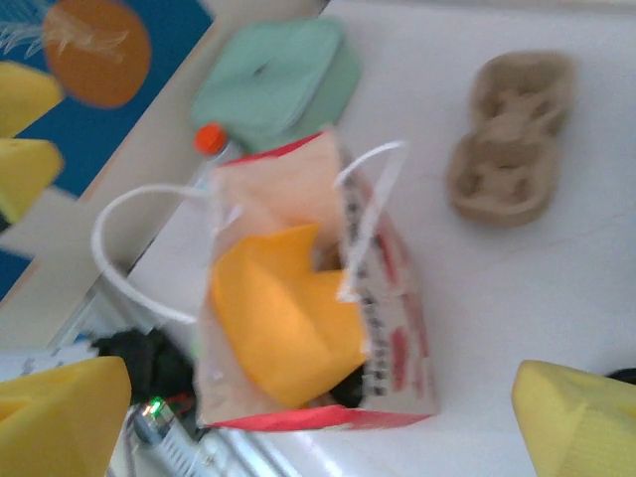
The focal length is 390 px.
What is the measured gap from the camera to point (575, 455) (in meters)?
0.073

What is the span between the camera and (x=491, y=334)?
0.431 m

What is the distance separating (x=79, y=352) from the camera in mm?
458

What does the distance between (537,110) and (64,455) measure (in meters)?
0.541

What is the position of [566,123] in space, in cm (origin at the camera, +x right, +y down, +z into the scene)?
(31.5, -14.4, 48.6)

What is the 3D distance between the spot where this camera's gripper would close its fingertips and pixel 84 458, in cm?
5.2

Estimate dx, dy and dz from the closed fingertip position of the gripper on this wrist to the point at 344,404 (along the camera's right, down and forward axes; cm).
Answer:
(2.6, 12.6, 28.0)

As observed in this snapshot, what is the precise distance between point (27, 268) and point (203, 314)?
0.565 meters

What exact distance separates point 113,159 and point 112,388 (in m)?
0.699

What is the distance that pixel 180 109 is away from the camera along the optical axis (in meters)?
0.740

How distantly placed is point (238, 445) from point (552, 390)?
51.3 centimetres

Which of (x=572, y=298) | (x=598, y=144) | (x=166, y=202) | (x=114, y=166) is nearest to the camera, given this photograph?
(x=572, y=298)

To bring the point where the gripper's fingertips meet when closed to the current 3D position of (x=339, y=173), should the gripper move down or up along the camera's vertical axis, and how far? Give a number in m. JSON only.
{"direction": "up", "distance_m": 0.080}

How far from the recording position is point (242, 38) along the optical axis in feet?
2.344

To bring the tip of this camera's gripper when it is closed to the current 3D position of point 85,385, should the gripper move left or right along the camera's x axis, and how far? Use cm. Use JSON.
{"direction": "left", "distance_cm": 4.8}

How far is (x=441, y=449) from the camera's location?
1.339 ft

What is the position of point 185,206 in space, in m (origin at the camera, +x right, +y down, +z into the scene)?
(-0.250, -0.062, 0.747)

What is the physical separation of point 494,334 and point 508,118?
242 millimetres

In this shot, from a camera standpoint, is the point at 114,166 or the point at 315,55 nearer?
the point at 315,55

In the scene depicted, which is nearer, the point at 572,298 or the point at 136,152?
the point at 572,298

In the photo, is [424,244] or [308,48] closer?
[424,244]

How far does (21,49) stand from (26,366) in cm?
42.8

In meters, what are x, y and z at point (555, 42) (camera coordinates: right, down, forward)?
(0.333, -0.274, 0.538)

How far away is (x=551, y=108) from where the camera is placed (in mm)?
427

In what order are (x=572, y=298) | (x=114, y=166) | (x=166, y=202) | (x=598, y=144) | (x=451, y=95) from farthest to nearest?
(x=166, y=202)
(x=114, y=166)
(x=451, y=95)
(x=598, y=144)
(x=572, y=298)

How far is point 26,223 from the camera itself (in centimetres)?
63.3

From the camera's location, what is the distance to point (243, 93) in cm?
64.8
